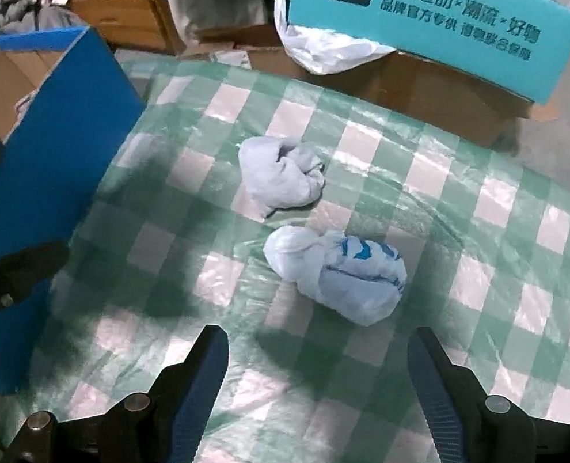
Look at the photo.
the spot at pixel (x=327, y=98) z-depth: 0.282 m
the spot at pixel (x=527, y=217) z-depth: 0.237 m
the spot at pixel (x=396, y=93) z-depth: 0.465 m
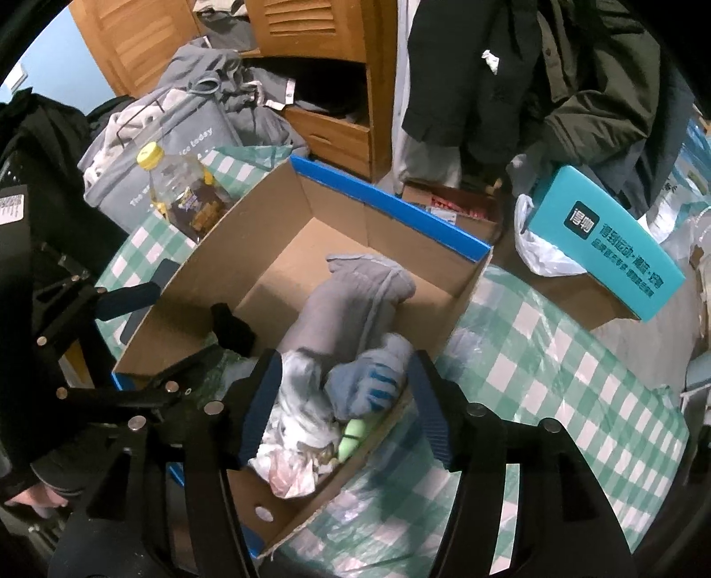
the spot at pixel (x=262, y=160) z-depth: 0.518 m
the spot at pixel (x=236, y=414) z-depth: 0.075 m
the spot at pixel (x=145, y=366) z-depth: 0.235 m
